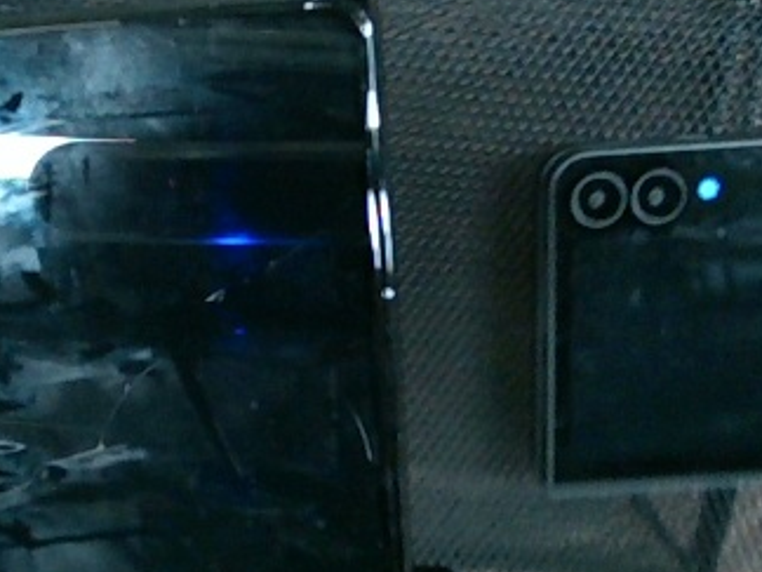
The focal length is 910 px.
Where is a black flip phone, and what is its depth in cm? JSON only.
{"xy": [699, 262], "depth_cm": 20.4}
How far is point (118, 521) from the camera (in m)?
0.14
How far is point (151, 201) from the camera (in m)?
0.14
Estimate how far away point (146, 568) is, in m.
0.14
